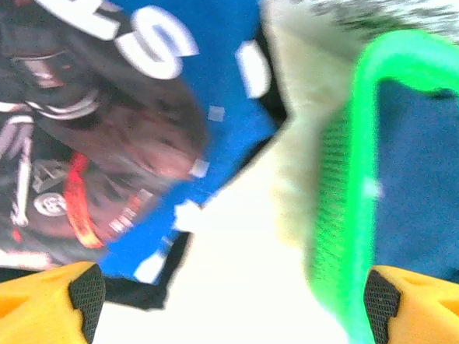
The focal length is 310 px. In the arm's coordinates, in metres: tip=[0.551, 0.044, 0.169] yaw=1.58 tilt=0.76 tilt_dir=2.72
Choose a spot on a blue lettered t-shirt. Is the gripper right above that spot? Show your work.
Blue lettered t-shirt: pixel (213, 49)
Spot straight below the gripper: (163, 254)
Gap right in the picture ≈ 0.002 m
Gap up in the picture ≈ 0.099 m
Picture right, in the arm's axes = (cos(yaw), sin(yaw)) = (cos(1.58), sin(1.58)) = (-0.009, 1.000)
Picture up, in the arm's axes = (-sin(yaw), cos(yaw)) = (-1.000, -0.009)
Move = gap right * picture right + gap up * picture up = 0.002 * (-0.009, 1.000) + 0.099 * (-1.000, -0.009) = (-0.099, 0.001) m
Target = tip + move = (0.551, 0.044) + (-0.099, 0.001) = (0.452, 0.045) m
Length of the move = sqrt((-0.099)^2 + 0.001^2) = 0.099 m
Lined up (within 0.02 m)? 0.099 >= 0.02, so no
